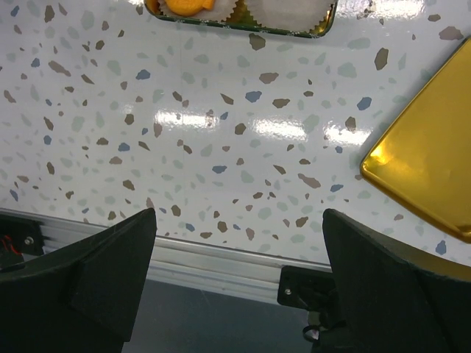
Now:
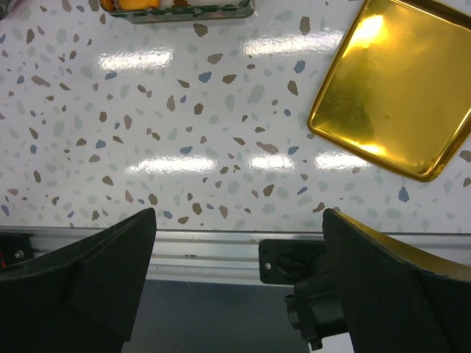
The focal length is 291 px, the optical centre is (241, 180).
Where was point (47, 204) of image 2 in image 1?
[60, 197]
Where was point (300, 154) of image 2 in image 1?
[343, 193]
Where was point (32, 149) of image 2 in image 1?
[45, 140]
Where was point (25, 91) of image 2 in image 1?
[40, 76]
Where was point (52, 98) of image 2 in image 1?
[72, 89]
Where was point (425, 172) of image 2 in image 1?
[469, 231]
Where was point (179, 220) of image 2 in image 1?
[201, 234]
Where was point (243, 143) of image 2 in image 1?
[283, 172]
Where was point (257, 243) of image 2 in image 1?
[279, 267]
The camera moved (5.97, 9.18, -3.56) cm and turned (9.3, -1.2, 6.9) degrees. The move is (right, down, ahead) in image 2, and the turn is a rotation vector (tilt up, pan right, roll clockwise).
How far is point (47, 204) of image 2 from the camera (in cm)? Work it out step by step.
Match in image 1: (60, 197)
Lens distortion: small
Without the rotation = (60, 197) rotated by (-9.3, 1.2, -6.9) degrees = (70, 267)
Shift in y = 267 - 204 = 63 px
Pixels from centre = 267 - 180 = 87 px
Depth = (focal length · move down - pixels from centre · move ahead) / shift = (291 · 9.18 - 87 · (-3.56)) / 63 = (2671.38 - (-309.72)) / 63 = 2981.1 / 63 = 47.3 cm
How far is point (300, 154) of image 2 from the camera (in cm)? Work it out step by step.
Match in image 1: (343, 193)
Lens distortion: small
Without the rotation = (343, 193) rotated by (-9.3, 1.2, -6.9) degrees = (355, 228)
Shift in y = 228 - 154 = 74 px
Pixels from centre = 228 - 180 = 48 px
Depth = (focal length · move down - pixels from centre · move ahead) / shift = (291 · 9.18 - 48 · (-3.56)) / 74 = (2671.38 - (-170.88)) / 74 = 2842.26 / 74 = 38.4 cm
